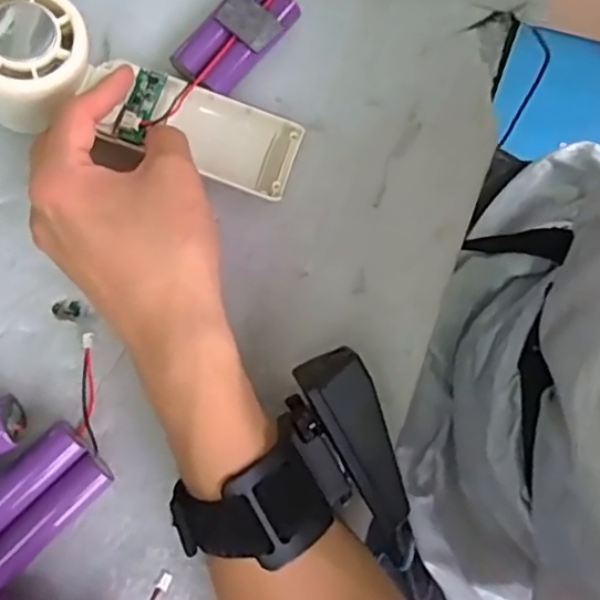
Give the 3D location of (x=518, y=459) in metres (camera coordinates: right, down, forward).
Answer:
(0.120, 0.087, 0.399)

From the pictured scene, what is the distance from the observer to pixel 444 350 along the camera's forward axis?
50.2 centimetres

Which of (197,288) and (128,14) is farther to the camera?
(128,14)

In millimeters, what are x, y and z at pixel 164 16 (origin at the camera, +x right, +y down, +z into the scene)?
(-75, -159, 343)

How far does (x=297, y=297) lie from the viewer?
323 millimetres

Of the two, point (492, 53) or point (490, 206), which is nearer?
point (492, 53)

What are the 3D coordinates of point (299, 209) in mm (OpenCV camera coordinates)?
(-1, -46, 328)

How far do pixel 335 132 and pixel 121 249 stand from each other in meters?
0.145

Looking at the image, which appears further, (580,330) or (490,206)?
(490,206)

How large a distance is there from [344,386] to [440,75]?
0.177 meters

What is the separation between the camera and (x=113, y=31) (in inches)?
13.44

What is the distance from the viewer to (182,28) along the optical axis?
1.137ft

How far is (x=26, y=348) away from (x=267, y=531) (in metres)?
0.147

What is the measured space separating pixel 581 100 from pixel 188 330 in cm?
107.9

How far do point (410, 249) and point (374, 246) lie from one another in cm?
1.7

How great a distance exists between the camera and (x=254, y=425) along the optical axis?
0.251 meters

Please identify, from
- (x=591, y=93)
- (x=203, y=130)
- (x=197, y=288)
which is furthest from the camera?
(x=591, y=93)

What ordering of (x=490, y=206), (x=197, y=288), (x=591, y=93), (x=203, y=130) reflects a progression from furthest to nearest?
1. (x=591, y=93)
2. (x=490, y=206)
3. (x=203, y=130)
4. (x=197, y=288)

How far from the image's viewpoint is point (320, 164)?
1.091 ft

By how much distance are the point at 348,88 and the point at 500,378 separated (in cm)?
19.6

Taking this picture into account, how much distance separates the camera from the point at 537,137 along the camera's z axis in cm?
112.9

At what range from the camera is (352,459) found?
279 millimetres

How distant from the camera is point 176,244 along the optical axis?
24.7cm
